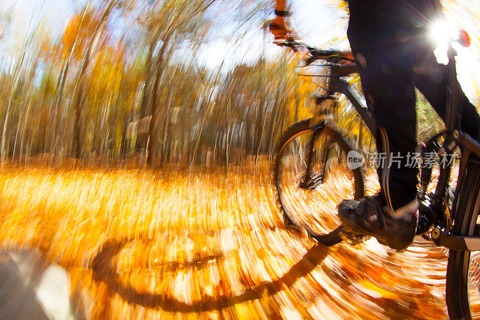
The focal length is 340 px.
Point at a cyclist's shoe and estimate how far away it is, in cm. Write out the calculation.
Pixel: (380, 221)
Endpoints: (338, 209), (416, 230)
Size in pixels = √((416 - 338)² + (230 - 209)²) = 81 px
Real size ≈ 28.8 cm
Depth = focal length · real size / size in pixels = 340 · 28.8 / 81 = 120.9 cm
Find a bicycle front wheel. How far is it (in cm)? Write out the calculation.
Pixel: (320, 181)
Endpoints: (309, 119), (321, 242)
Size in pixels = √((321 - 309)² + (242 - 119)²) = 124 px
Real size ≈ 72.7 cm
Depth = focal length · real size / size in pixels = 340 · 72.7 / 124 = 199.3 cm
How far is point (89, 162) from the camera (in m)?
2.75
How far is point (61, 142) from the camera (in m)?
2.59
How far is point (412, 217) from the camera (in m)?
1.15
